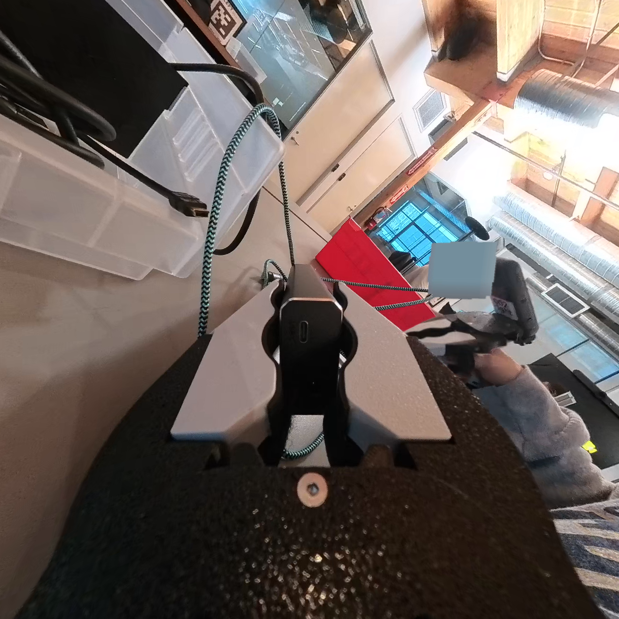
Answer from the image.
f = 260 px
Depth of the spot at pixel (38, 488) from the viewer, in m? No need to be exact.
0.07m

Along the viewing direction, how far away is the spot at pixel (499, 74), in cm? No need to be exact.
301cm

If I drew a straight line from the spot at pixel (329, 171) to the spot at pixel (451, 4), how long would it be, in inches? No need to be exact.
94in

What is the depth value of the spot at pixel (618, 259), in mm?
3390mm

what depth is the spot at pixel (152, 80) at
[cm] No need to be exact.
18cm

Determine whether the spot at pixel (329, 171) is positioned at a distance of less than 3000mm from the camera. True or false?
false

